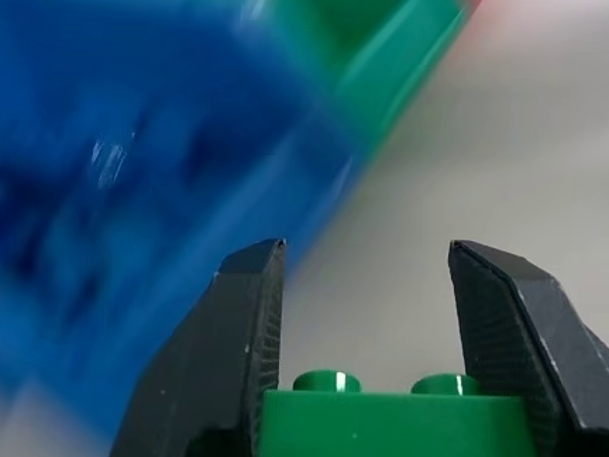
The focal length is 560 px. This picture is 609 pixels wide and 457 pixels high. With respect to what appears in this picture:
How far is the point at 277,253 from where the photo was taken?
0.096 metres

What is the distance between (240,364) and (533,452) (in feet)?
0.117

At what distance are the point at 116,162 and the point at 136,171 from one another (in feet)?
0.034

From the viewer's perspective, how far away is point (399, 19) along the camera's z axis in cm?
22.8

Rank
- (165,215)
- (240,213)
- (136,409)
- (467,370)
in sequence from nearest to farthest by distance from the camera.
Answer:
(136,409), (467,370), (240,213), (165,215)

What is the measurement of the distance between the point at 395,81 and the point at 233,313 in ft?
0.543

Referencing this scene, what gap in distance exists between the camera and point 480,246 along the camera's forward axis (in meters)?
0.099

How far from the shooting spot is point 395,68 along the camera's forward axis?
0.715ft

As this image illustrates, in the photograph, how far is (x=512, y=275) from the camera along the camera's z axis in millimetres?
79

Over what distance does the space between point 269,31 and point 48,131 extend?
11.7 centimetres

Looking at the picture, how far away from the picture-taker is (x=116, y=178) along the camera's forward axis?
21.6 cm

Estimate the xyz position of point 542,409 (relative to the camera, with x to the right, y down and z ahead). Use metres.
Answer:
(0.027, 0.021, 0.062)

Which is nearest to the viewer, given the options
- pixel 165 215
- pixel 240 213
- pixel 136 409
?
pixel 136 409

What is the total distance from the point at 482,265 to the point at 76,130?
19.4cm

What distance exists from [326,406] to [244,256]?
0.030 metres

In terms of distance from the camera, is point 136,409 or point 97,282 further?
point 97,282

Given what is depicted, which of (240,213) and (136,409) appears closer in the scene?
(136,409)

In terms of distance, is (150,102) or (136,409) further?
(150,102)

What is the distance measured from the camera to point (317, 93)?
17.8 centimetres

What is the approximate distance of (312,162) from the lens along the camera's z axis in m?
0.176

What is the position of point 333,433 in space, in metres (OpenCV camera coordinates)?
(0.003, 0.024, 0.065)

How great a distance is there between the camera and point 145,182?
0.695 ft

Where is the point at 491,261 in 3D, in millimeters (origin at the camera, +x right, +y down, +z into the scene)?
(29, 5, 86)
